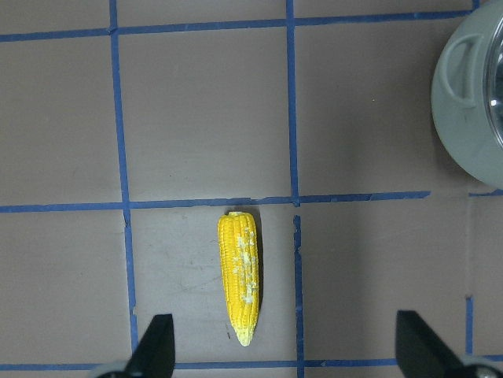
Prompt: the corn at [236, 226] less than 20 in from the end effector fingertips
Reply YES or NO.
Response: YES

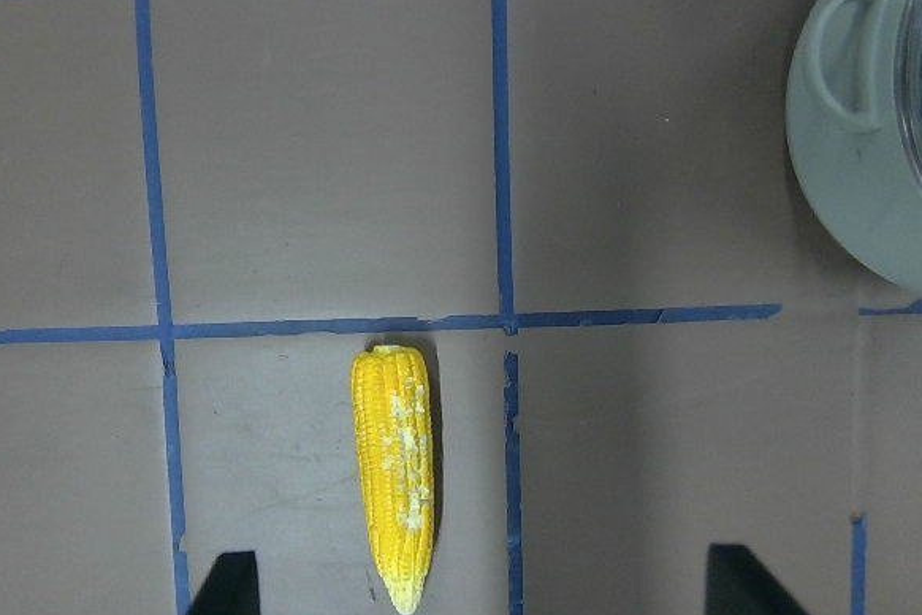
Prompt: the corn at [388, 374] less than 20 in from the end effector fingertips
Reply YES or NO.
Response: YES

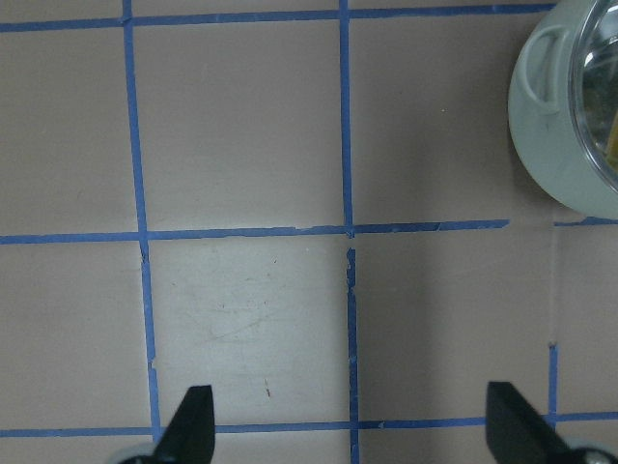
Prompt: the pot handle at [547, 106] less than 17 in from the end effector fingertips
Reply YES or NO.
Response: YES

